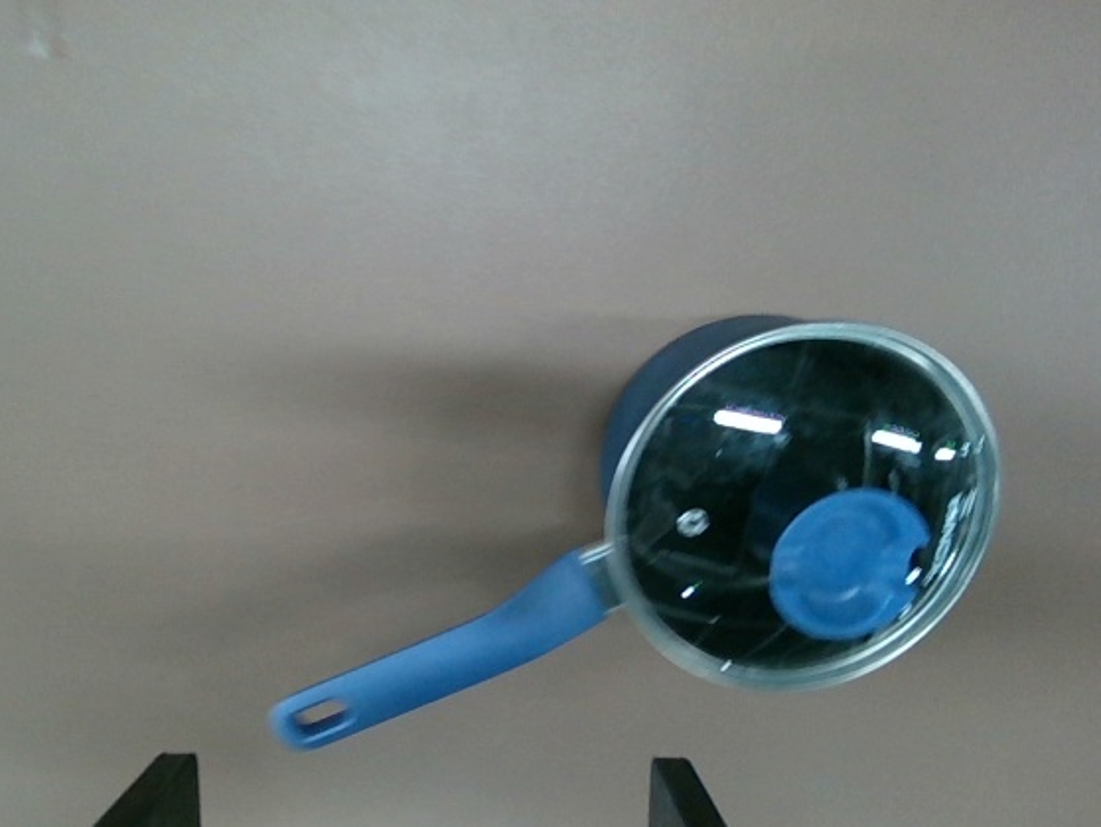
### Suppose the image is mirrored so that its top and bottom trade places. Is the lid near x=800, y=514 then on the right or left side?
right

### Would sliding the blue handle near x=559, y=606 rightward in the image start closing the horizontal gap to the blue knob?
yes

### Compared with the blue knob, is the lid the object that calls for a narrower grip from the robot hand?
no

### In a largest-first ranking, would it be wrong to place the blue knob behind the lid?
no

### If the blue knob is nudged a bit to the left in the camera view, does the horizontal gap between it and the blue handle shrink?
yes

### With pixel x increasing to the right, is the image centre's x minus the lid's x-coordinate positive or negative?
negative

